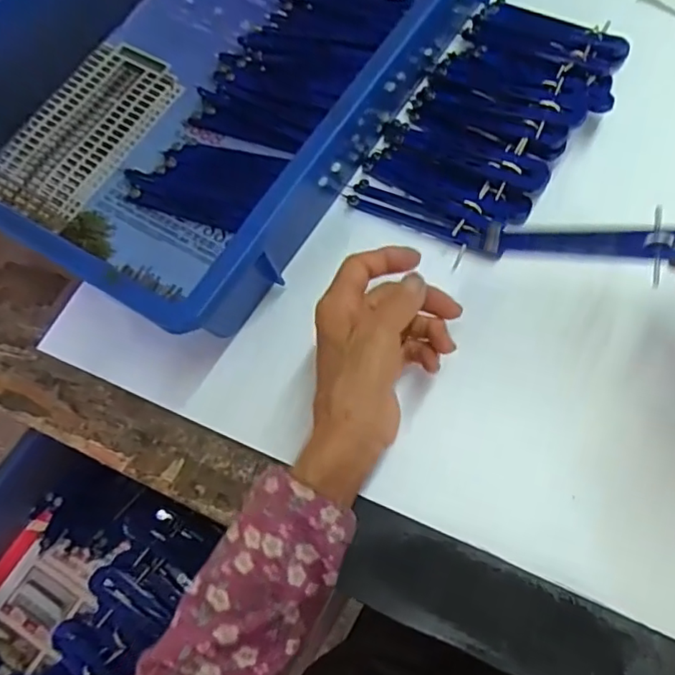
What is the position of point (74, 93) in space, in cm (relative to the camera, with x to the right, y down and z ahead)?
(-20.1, -19.3, 50.1)

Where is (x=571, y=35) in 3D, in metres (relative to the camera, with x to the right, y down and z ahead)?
(0.194, -0.247, 0.439)

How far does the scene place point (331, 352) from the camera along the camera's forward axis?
28.7 centimetres

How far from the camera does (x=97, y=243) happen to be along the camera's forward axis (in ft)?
1.48

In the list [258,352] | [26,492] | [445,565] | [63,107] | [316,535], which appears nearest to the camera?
[316,535]

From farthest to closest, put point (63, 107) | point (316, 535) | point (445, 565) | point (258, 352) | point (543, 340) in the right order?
point (63, 107)
point (258, 352)
point (543, 340)
point (445, 565)
point (316, 535)

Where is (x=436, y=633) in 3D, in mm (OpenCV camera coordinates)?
(57, 165, 303)

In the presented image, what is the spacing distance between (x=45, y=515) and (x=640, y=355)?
53.4 centimetres

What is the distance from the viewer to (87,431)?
404 mm

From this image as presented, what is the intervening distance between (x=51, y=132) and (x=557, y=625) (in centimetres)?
50.4

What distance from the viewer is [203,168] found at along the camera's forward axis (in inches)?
17.59

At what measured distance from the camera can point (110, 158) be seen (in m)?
0.48

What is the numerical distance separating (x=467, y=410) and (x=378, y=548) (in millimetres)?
100

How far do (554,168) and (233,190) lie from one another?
9.42 inches

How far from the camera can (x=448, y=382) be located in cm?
35.7

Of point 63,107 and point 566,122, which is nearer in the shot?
point 566,122

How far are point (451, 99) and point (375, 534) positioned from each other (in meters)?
0.31

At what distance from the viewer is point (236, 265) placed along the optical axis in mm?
334

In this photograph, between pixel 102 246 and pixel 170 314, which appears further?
pixel 102 246

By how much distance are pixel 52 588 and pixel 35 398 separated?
0.24 meters

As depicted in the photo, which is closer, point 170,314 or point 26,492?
point 170,314

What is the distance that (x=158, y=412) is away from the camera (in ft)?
1.29

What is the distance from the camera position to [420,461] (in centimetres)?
33.9
